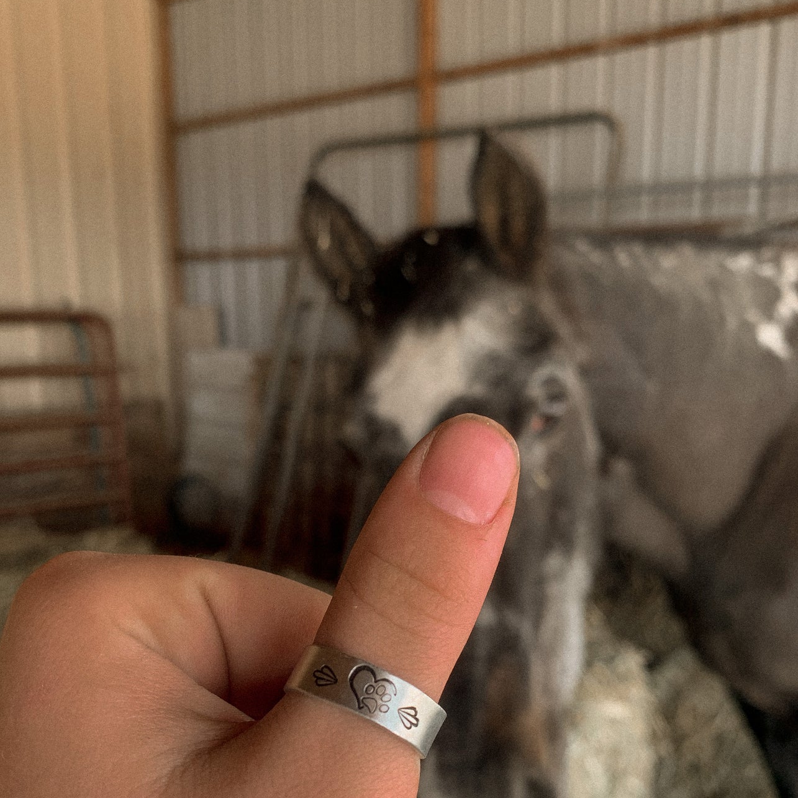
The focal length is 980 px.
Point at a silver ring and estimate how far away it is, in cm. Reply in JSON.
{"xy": [369, 694], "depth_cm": 12.6}
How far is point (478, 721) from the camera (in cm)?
18.6
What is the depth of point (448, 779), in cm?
18.3
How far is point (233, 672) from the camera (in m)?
0.14
